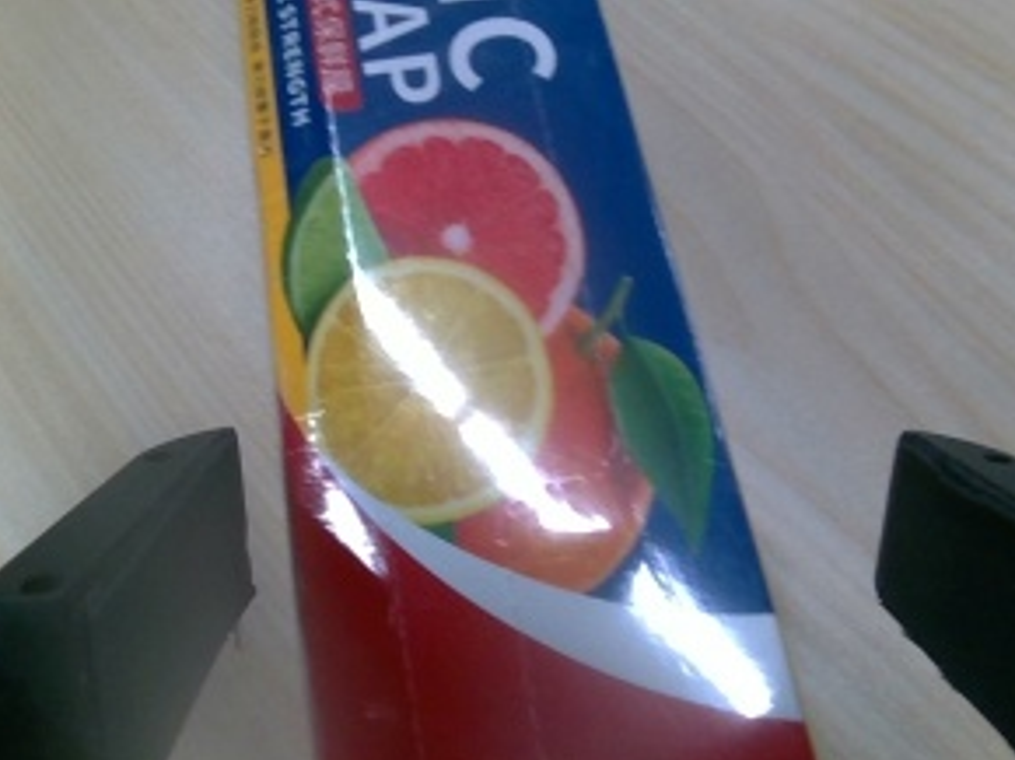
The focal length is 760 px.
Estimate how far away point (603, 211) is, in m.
0.093
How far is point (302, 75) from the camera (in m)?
0.100
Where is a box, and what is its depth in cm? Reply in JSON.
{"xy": [551, 684], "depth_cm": 7.7}
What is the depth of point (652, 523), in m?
0.082
